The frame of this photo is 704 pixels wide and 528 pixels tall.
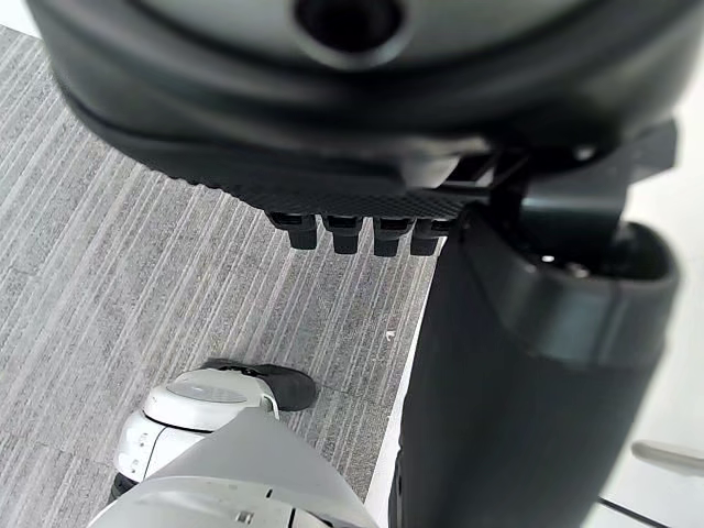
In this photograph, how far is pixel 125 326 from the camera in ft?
1.846

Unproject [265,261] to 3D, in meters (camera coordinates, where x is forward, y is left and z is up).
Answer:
(0.613, 0.189, 0.036)

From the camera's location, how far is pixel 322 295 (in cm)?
61.8

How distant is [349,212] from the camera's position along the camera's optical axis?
0.087 m

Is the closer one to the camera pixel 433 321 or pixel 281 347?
pixel 433 321

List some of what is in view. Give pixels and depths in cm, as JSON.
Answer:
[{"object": "striped grey floor", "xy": [133, 264], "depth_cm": 58.2}]

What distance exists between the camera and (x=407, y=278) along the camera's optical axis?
0.647m

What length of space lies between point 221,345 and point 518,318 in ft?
2.006

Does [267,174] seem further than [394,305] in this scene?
No

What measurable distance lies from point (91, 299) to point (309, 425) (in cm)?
43.2

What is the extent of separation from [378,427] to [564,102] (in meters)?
0.624

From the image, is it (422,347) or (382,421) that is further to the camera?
(382,421)

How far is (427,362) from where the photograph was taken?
6.3 cm

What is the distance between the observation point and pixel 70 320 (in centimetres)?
55.3

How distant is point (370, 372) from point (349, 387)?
4.7 cm

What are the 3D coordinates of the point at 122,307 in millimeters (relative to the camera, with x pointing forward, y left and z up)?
(568, 421, -46)

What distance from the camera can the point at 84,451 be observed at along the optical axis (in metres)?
0.527

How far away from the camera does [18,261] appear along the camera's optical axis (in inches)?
21.75
